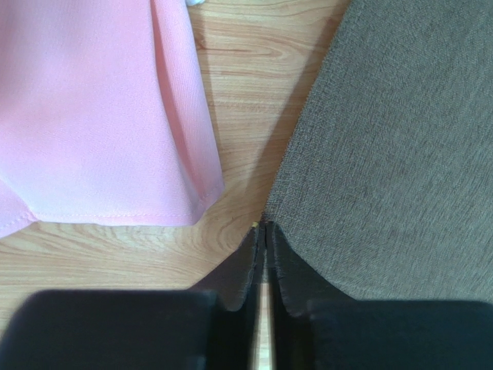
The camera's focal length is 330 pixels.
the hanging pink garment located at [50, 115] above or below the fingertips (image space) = above
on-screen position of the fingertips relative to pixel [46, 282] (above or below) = above
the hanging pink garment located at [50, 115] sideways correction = left by 3.3in
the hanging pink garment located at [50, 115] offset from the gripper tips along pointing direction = 0.9in
